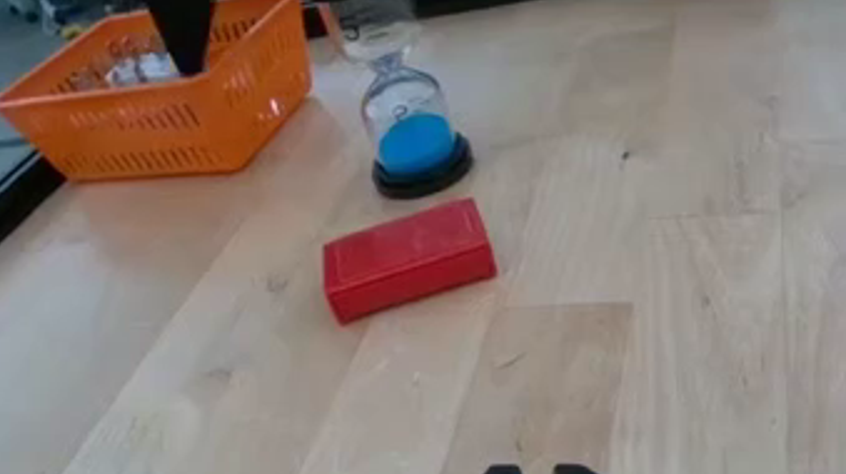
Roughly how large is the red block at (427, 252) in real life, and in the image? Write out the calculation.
Actual span ≈ 6.0 cm
Edge pixels: (326, 285), (485, 234)
Apparent span = sqrt((485 - 326)^2 + (285 - 234)^2) = 167 px
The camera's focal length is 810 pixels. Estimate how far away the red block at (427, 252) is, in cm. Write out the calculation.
Depth = focal length * actual span / apparent span = 810 * 6.0 / 167 = 29.1 cm
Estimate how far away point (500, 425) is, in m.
0.241
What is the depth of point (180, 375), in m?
0.302
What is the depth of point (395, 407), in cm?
25.8
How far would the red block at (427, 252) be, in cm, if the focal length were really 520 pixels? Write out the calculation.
Depth = focal length * actual span / apparent span = 520 * 6.0 / 167 = 18.7 cm
